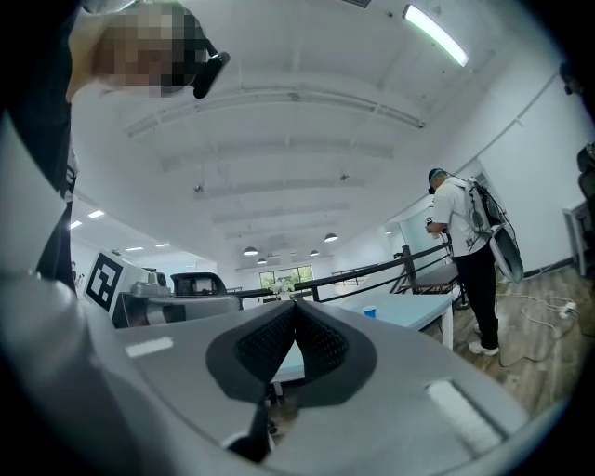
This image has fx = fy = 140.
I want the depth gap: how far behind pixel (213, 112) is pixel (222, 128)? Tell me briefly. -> 0.4 m more distance.
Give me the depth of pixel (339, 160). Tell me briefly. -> 3.5 m from the camera.
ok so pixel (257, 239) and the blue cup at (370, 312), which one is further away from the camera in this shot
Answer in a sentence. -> I'd go with pixel (257, 239).
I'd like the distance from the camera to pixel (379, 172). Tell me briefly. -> About 4.0 m.
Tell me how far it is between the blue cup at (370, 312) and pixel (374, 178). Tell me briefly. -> Straight line: 4.8 m.
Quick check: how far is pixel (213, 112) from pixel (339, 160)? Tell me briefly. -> Roughly 3.1 m.
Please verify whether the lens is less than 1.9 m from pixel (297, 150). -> No.
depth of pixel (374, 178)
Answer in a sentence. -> I'd estimate 4.3 m.
